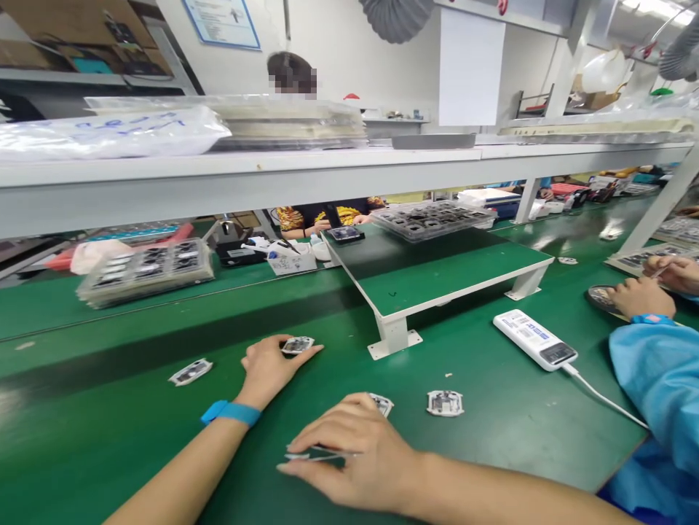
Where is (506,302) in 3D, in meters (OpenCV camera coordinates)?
(0.371, 0.130, 0.478)

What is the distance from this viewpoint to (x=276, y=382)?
1.307 feet

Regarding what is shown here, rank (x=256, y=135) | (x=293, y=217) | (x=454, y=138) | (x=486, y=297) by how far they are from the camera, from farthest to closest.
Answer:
(x=293, y=217), (x=486, y=297), (x=256, y=135), (x=454, y=138)

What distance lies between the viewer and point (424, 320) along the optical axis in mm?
464

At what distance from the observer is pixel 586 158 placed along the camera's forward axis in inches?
11.63

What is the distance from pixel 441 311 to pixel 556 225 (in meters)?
1.182

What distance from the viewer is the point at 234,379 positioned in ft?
1.591

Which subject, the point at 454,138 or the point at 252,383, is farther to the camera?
the point at 252,383

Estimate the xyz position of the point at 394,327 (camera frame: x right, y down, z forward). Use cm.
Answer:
(7.1, 14.0, 36.8)

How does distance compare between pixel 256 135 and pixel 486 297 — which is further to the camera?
pixel 486 297

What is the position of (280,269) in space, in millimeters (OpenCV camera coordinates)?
(-190, 28, 772)

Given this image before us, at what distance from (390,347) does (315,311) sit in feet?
0.816

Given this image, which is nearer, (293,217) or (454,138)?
(454,138)

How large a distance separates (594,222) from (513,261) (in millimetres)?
1565

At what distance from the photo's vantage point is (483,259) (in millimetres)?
431

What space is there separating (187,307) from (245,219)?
2.737 m

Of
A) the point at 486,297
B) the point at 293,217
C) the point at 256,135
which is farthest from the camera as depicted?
the point at 293,217

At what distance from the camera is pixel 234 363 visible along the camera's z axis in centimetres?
50.6

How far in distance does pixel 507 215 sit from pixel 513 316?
0.826m

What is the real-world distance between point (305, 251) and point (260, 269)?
0.209m

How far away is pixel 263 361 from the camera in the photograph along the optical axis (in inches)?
16.61

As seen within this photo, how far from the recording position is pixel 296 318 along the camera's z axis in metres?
0.586

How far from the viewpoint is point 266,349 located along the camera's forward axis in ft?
1.465
